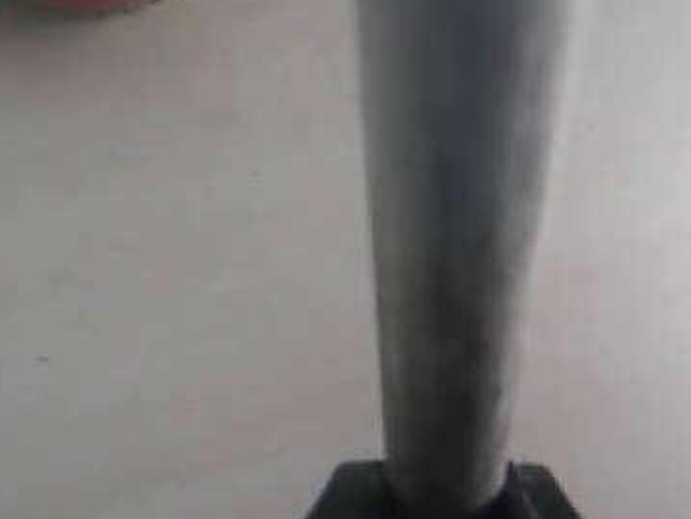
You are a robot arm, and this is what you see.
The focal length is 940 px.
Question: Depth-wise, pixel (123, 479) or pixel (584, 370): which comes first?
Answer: pixel (123, 479)

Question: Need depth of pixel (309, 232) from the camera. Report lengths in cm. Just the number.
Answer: 39.3

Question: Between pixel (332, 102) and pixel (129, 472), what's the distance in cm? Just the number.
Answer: 17.0

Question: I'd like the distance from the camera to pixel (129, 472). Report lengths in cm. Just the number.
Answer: 35.7

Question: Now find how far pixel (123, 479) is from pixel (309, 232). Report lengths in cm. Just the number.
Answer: 11.9

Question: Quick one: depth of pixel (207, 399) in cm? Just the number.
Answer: 36.9

